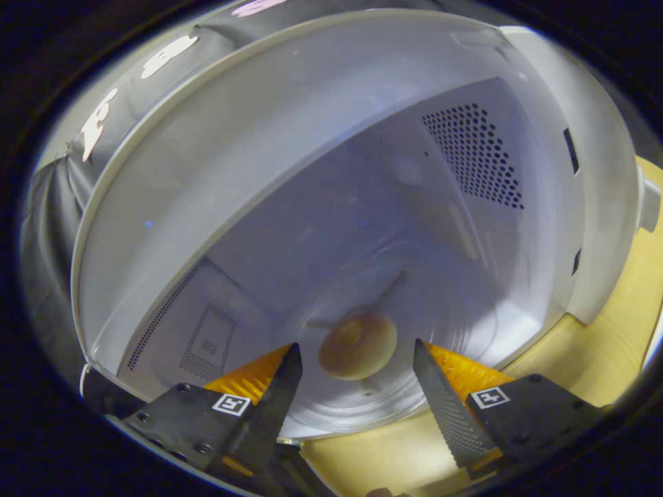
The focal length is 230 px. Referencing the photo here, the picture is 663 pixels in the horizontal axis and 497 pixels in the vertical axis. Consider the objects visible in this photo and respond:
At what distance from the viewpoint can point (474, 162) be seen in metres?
0.093

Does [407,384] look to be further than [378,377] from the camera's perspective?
No

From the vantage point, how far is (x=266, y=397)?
7.3 cm

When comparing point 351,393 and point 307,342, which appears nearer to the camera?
point 351,393

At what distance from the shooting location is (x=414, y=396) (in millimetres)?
127

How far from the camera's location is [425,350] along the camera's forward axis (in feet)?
0.376

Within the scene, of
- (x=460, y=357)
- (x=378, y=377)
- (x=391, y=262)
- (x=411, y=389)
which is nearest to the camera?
(x=460, y=357)

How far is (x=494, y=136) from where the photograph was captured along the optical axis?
0.064 meters

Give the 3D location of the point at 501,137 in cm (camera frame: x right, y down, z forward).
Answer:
(6.9, -5.5, 6.0)

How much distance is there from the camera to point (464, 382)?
71mm

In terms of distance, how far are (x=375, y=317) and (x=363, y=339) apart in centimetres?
3.0

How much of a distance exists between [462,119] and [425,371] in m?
0.157

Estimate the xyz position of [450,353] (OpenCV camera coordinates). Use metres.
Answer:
(0.068, 0.070, 0.102)

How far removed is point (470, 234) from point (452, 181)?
55mm

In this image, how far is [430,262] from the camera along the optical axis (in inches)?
9.56

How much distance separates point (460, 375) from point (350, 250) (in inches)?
10.54

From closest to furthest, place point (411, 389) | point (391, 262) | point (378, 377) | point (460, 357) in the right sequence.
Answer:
point (460, 357) → point (411, 389) → point (378, 377) → point (391, 262)

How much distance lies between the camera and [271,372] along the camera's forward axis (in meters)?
0.097

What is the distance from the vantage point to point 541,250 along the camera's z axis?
76 millimetres

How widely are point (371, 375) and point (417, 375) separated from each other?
0.067 m

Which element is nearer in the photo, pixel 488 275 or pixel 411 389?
pixel 411 389

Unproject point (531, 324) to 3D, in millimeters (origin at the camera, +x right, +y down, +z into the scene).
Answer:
(149, 65, 105)

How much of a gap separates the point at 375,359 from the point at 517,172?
0.197 metres
